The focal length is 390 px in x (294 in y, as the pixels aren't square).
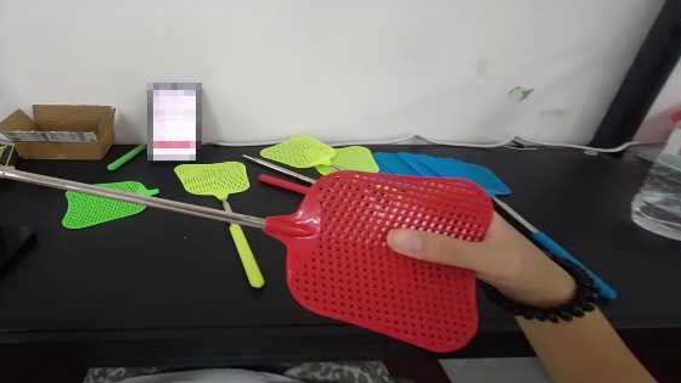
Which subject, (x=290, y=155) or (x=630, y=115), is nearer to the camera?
(x=290, y=155)

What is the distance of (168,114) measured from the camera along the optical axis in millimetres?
579

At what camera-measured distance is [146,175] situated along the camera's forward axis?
534 millimetres

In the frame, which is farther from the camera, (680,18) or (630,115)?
(630,115)

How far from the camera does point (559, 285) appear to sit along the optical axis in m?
0.27

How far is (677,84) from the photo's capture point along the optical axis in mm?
782

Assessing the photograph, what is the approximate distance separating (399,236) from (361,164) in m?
0.43

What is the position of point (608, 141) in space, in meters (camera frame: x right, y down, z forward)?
(0.475, -0.136, 0.866)

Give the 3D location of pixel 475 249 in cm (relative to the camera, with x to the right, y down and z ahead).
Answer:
(5.9, 3.1, 22.4)

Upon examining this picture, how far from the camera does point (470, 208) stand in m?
0.24

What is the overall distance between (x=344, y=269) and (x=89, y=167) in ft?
1.59

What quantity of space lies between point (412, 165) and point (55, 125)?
0.60 meters

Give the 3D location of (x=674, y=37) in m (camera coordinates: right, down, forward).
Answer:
(0.517, -0.328, 0.706)

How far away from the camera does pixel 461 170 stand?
685mm

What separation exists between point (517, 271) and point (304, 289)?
0.10 meters

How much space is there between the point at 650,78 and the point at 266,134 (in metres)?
0.66

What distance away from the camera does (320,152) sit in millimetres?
645

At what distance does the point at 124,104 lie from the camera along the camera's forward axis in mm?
562

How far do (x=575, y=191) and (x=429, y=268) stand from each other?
26.45 inches

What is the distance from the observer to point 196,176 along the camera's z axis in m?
0.54
